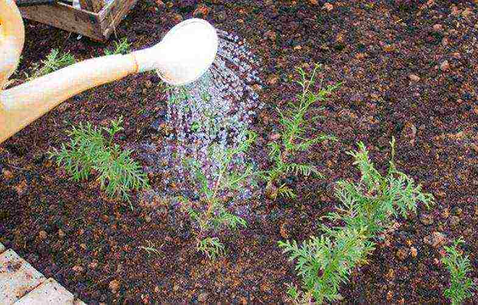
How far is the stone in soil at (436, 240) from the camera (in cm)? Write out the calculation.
Opposite edges: (423, 239), (447, 239)
Real span ≈ 12.4 cm
Span in pixels = 447 - 423 = 24 px
Focal length ≈ 560 px
Depth = focal length × real span / span in pixels = 560 × 12.4 / 24 = 289.3 cm
